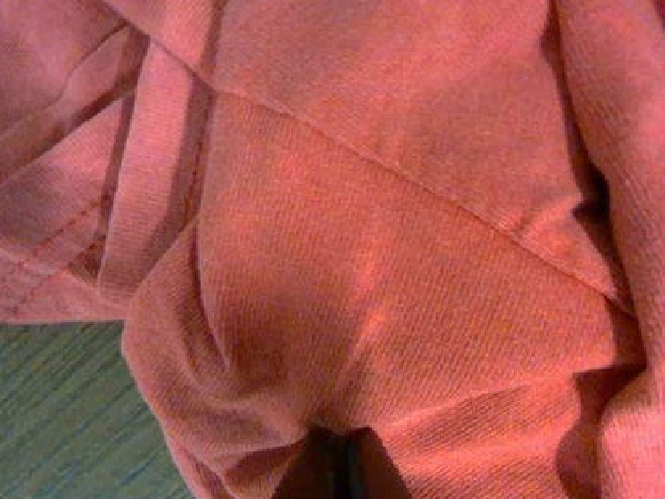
[request] What's the depth to point (421, 398)?
[reply] That's 8.0 cm.
[request] In this picture, how far from the camera is point (253, 321)?
[reply] Point (253, 321) sits about 8.4 cm away.
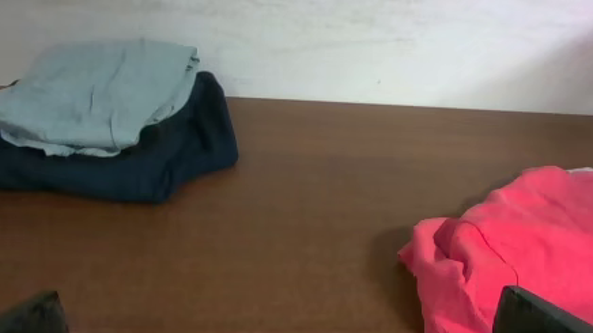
[request] What's the depth to point (14, 239)?
[reply] That's 34.8 cm.
[request] In this picture, how far from the camera is point (392, 200)?
[reply] Point (392, 200) sits about 43.3 cm away.
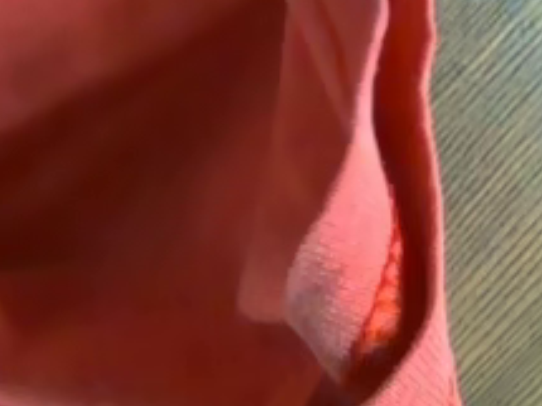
[request] What's the depth to point (172, 271)?
[reply] That's 15.0 cm.
[request] In this picture, how far from the camera is point (112, 238)?
[reply] Point (112, 238) sits about 15.1 cm away.
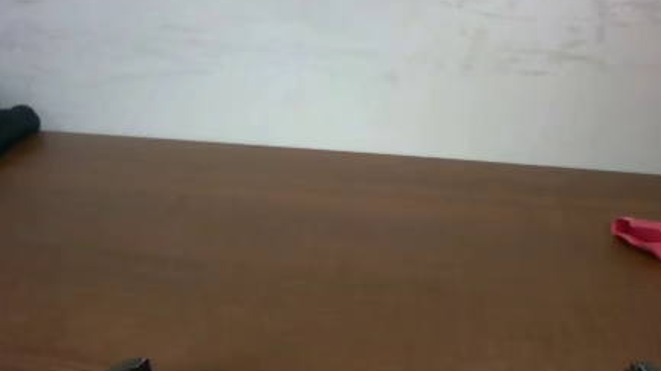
[request] What's the depth to point (165, 170)?
[reply] That's 61.5 cm.
[request] In this picture, how far from the camera is point (109, 48)?
[reply] Point (109, 48) sits about 66.2 cm away.
